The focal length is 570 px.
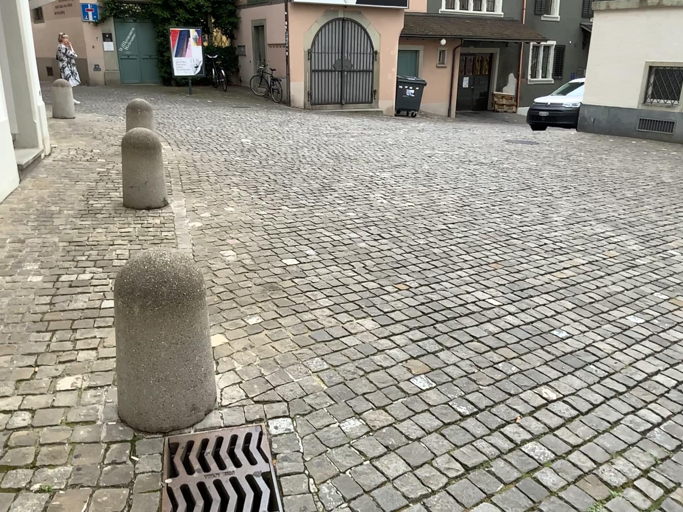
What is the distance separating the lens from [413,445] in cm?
224

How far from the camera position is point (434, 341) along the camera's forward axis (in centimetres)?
307

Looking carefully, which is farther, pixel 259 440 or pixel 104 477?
pixel 259 440

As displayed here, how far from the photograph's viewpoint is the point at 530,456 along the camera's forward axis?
88.4 inches

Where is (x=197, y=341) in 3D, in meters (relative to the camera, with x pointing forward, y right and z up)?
(2.23, -0.54, -0.34)

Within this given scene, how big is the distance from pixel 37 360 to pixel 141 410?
75cm

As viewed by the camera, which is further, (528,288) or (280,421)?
(528,288)

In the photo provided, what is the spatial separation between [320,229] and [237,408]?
2.66 m

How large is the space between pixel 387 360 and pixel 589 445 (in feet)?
3.19

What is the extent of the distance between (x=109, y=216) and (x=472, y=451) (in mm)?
3713

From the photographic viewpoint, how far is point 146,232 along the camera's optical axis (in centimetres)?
445

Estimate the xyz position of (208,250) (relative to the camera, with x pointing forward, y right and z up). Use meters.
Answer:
(4.14, -0.93, 0.04)

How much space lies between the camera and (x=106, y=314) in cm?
312

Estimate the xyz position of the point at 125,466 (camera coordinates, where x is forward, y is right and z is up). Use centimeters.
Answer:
(203, -75, -75)

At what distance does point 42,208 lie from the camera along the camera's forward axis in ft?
16.3

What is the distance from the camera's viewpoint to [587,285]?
4098 millimetres

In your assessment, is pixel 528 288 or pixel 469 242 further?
pixel 469 242

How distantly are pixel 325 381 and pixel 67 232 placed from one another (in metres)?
2.80

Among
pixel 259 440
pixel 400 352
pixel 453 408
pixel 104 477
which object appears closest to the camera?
pixel 104 477

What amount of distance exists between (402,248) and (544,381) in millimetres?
1968

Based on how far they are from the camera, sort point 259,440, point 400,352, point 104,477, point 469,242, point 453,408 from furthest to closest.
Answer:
point 469,242
point 400,352
point 453,408
point 259,440
point 104,477

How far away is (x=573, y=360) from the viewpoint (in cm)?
301

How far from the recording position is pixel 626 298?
3914mm
